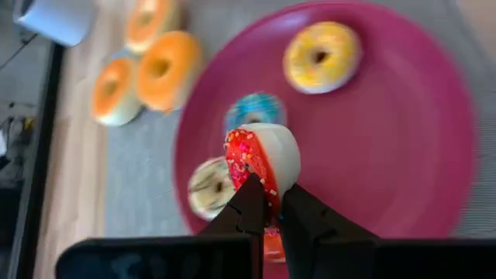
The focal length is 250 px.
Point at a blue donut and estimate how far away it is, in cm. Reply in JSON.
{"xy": [256, 110], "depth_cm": 18.9}
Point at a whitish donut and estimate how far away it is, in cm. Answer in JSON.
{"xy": [209, 186], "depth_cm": 19.2}
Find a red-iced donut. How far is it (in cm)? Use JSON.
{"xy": [260, 162], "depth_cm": 9.6}
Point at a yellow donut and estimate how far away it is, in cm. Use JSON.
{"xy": [321, 56], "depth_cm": 17.7}
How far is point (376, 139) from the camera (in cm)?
15.7
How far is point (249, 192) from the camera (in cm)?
8.5
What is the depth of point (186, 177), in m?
0.212
